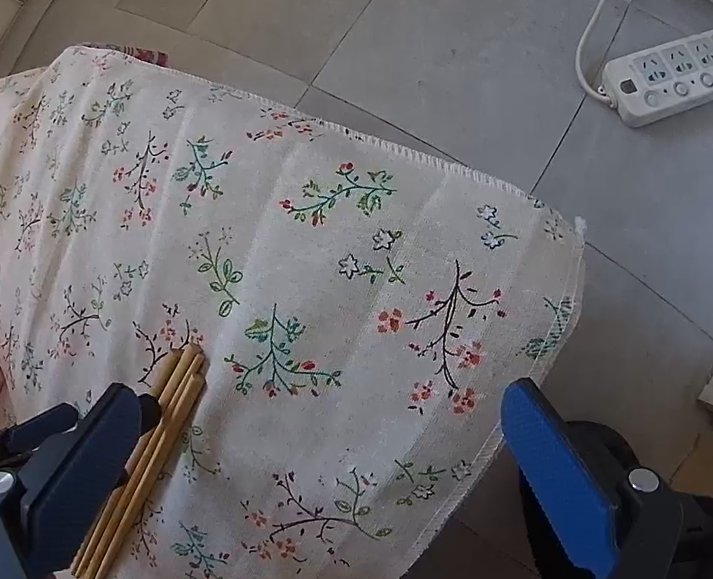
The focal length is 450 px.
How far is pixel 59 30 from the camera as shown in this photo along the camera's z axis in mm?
782

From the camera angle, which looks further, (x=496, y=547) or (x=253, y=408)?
(x=496, y=547)

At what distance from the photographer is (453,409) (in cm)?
17.3

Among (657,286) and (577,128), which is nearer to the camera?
(657,286)

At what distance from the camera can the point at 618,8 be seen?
381 mm

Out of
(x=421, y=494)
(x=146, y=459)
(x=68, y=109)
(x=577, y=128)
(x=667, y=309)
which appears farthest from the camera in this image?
(x=577, y=128)

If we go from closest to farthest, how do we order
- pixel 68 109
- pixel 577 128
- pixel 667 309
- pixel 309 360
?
pixel 309 360 < pixel 68 109 < pixel 667 309 < pixel 577 128

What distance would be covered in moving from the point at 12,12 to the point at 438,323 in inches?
50.97

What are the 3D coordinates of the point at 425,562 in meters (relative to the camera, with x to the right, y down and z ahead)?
(0.081, 0.301, 0.427)

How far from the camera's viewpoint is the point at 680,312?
35.5 centimetres

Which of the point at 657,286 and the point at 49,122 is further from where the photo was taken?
the point at 657,286

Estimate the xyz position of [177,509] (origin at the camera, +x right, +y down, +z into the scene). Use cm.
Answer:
(-9.7, 12.5, 21.5)

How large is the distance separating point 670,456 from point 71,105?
2.078ft

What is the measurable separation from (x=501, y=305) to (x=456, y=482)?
3.00 inches

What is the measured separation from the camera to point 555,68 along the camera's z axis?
0.410 meters

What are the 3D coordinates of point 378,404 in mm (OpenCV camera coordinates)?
(9, 48, 185)

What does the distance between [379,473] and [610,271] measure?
0.323m

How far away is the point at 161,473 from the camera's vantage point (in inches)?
8.81

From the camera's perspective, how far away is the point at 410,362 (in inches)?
7.13

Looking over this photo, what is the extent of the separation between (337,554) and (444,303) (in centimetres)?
12.6

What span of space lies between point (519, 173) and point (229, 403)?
0.353 meters

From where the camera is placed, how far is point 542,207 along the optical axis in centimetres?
18.3

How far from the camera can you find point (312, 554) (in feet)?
0.615
